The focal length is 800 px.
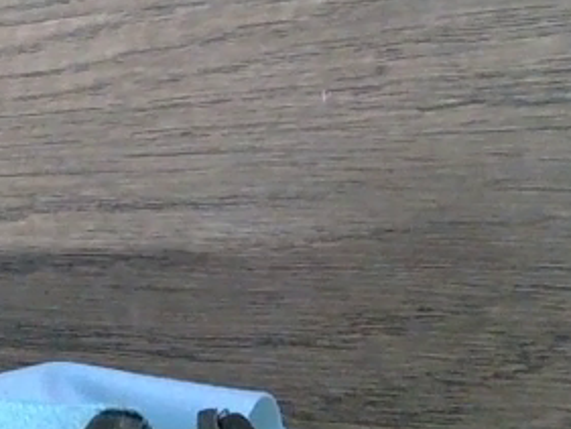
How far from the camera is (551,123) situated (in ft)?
0.41

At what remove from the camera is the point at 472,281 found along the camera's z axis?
122mm

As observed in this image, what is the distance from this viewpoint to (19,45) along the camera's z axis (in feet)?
0.49

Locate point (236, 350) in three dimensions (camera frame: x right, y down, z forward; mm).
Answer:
(-8, 22, 128)

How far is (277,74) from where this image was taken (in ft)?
0.44

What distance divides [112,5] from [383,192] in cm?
6.2

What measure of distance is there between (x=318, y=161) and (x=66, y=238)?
4.6cm

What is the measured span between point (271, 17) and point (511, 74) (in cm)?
4.0

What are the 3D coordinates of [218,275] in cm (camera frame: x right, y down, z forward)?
(-1.1, 1.0, 13.1)

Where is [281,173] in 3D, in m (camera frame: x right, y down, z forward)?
(-0.001, -0.007, 0.132)

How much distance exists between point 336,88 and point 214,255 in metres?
0.03

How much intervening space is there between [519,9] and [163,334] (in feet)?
0.25

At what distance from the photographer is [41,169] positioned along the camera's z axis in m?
0.14

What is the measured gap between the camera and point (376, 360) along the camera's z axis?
0.403 feet

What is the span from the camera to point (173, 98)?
0.455 ft

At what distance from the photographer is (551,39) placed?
0.13m

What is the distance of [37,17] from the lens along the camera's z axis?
0.488 feet

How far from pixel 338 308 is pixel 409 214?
1.8 centimetres

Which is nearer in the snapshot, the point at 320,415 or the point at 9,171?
the point at 320,415
